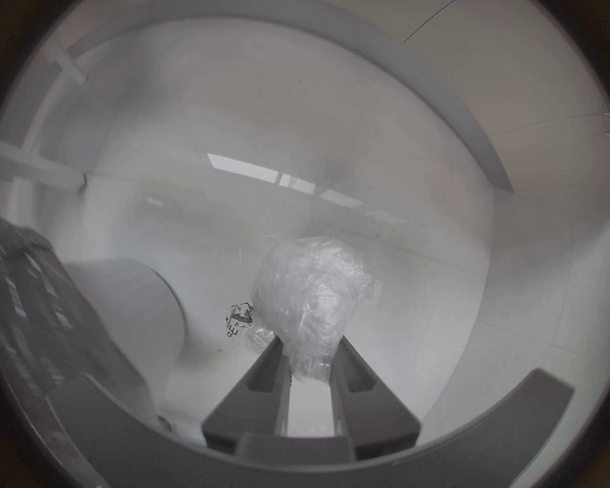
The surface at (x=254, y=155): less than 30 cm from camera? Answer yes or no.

yes

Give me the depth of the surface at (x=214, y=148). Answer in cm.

18.1 cm

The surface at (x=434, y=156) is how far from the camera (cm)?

29.7 cm

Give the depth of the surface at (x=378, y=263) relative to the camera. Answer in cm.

25.3 cm

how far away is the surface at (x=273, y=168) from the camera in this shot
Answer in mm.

203 mm

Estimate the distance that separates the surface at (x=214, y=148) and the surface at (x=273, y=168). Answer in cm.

8.5 cm

